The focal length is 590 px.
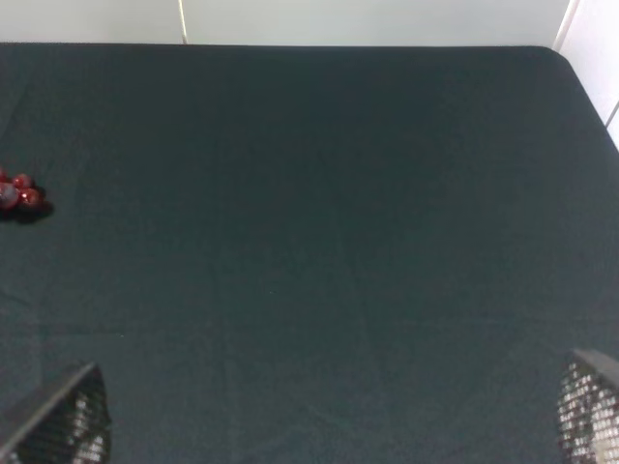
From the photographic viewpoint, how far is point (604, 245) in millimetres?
488

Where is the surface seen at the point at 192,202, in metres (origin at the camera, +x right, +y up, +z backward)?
(-0.099, 0.025, -0.493)

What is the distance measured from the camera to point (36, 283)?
429 mm

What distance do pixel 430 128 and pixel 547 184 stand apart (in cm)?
12.1

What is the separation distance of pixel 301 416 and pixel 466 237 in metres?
0.207

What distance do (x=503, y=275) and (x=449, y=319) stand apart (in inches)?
2.54

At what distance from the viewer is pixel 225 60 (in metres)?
0.632

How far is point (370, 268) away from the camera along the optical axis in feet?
1.503

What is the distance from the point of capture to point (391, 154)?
1.806 ft

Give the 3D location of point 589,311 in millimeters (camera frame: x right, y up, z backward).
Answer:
(207, -59, -442)

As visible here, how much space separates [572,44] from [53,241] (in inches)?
23.16

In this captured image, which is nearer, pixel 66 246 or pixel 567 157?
pixel 66 246

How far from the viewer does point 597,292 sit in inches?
17.89

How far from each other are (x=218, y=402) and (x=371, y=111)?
1.102 ft

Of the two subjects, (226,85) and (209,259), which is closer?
(209,259)

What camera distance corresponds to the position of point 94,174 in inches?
19.94

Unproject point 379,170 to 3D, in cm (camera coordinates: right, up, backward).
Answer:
(6.2, 5.6, -53.4)

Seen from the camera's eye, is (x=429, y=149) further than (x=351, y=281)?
Yes

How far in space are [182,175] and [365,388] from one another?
245 millimetres

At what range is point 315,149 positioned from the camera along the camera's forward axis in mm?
548

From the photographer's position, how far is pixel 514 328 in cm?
42.9
